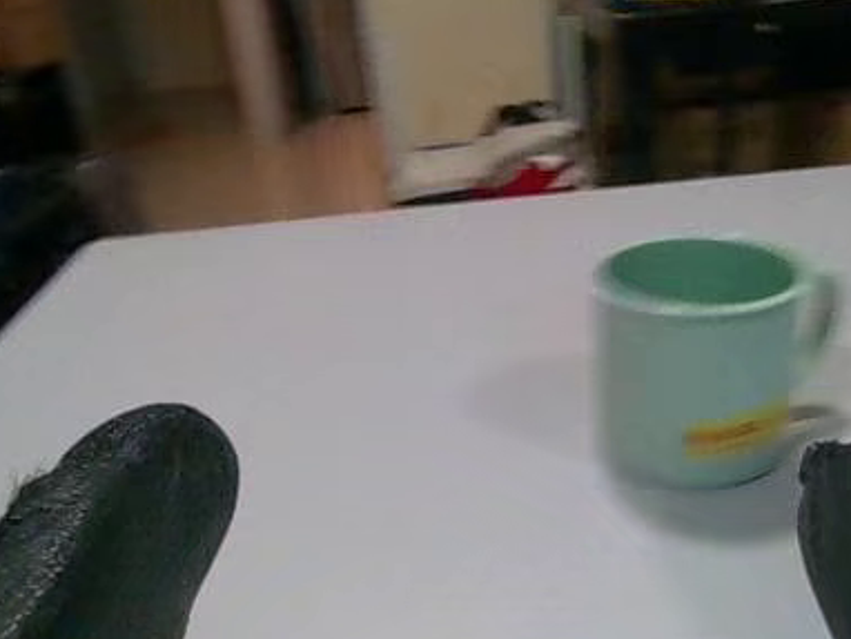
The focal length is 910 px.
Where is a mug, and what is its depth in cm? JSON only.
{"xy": [700, 359], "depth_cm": 31.8}
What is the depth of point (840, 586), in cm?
9.1
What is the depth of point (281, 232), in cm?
73.9
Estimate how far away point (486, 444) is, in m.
0.405
